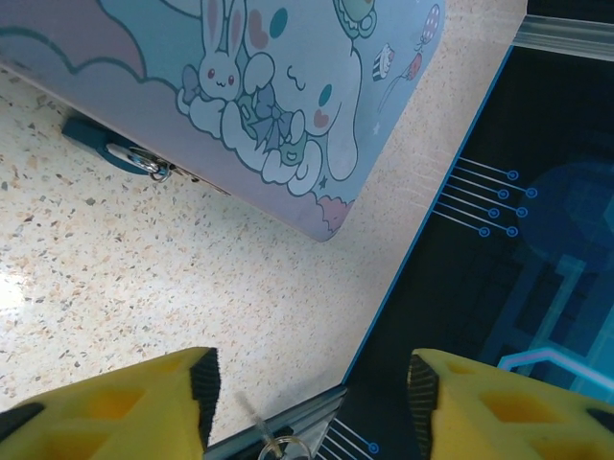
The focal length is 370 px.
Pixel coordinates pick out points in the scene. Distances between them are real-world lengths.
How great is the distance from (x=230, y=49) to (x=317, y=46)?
0.04 metres

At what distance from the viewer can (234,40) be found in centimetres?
9.1

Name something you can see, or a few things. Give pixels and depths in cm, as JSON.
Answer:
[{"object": "tiny padlock", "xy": [107, 149], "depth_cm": 12.5}, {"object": "speckled table", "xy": [144, 278], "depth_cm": 19.7}, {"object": "pale blue rectangular tin", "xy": [288, 86], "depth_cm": 11.3}]

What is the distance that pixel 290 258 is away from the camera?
31.5 centimetres

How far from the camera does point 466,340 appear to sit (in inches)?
24.70

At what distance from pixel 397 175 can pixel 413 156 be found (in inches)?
1.64

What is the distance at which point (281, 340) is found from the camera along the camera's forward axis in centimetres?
37.2

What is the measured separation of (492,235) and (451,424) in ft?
2.13

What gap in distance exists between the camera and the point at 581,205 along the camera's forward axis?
59.6 cm

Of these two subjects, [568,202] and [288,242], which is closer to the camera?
[288,242]

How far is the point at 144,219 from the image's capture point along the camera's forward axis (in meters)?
0.18

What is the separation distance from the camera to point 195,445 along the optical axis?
0.08m

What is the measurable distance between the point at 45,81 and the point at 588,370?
710mm

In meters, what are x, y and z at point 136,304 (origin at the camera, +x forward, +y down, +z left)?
(0.200, 0.040, 0.092)

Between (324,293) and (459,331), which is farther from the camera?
(459,331)

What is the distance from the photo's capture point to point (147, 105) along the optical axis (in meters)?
0.08

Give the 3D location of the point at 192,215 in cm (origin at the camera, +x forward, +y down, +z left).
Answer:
(20.6, -0.8, 6.3)

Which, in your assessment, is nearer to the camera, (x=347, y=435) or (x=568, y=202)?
(x=568, y=202)
